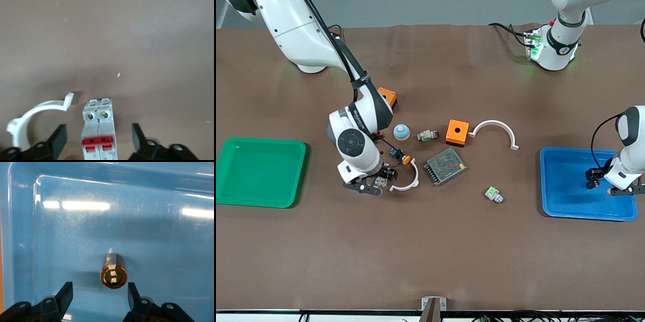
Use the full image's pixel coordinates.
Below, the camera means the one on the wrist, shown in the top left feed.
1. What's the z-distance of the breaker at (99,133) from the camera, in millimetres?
135 millimetres
